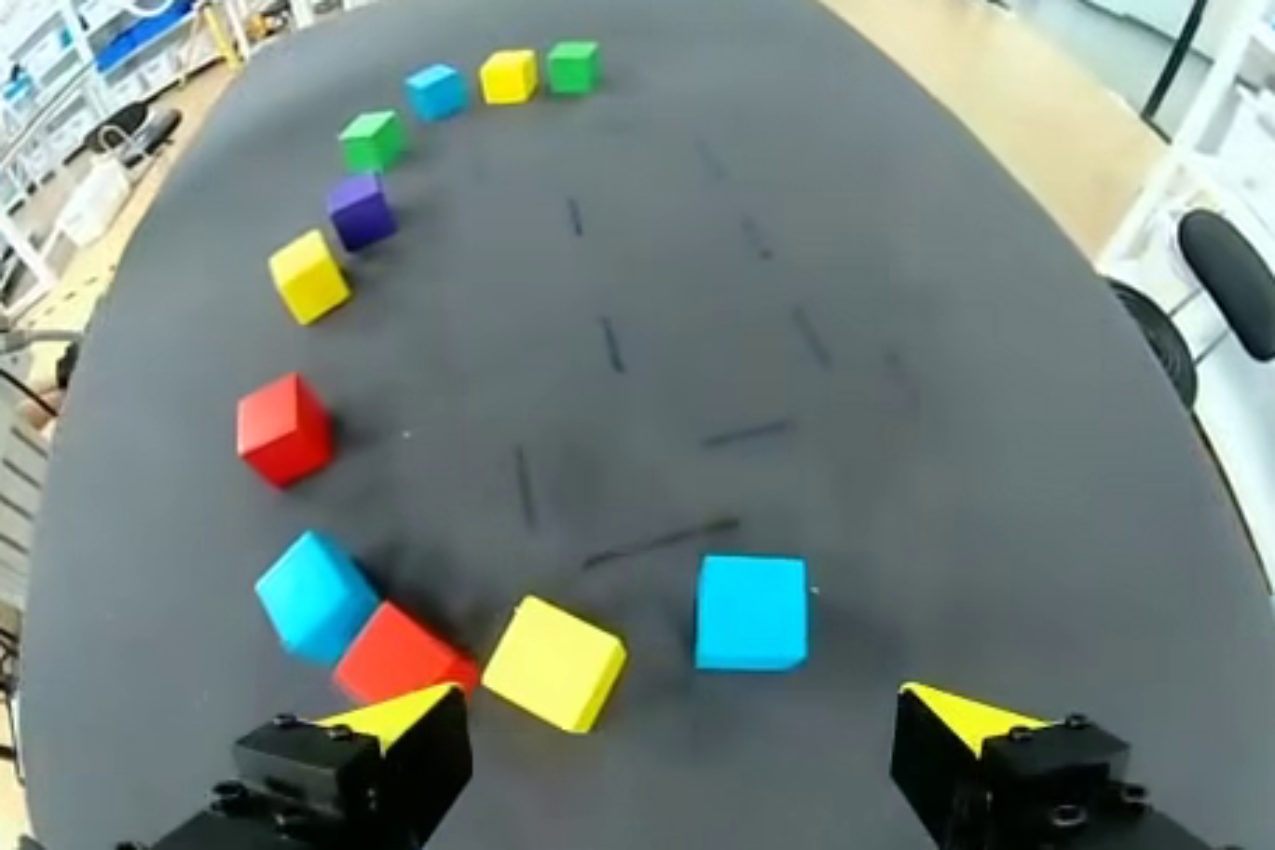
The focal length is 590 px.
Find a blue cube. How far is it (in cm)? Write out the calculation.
Pixel: (750, 596)
Endpoints: (752, 557), (752, 669)
Span in the image = 669 - 557 = 112 px
Actual span ~ 3.3 cm
Distance = focal length * actual span / span in the image = 590 * 3.3 / 112 = 17.4 cm
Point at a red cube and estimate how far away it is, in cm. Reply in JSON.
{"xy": [283, 429], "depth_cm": 18.1}
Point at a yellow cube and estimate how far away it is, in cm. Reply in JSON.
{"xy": [552, 666], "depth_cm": 15.4}
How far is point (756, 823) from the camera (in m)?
0.166
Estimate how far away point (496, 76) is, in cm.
31.2
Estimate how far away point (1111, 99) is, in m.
2.099
